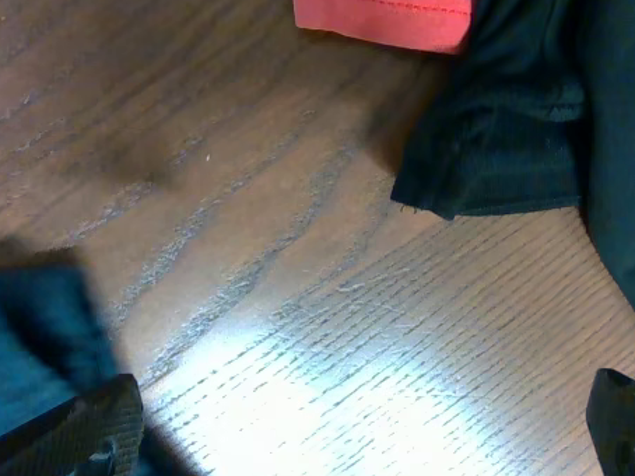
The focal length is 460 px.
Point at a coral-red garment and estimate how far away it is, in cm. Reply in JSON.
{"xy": [418, 21], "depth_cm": 14.1}
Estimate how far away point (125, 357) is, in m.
0.16
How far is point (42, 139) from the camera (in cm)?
14.1
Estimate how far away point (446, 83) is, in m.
0.16
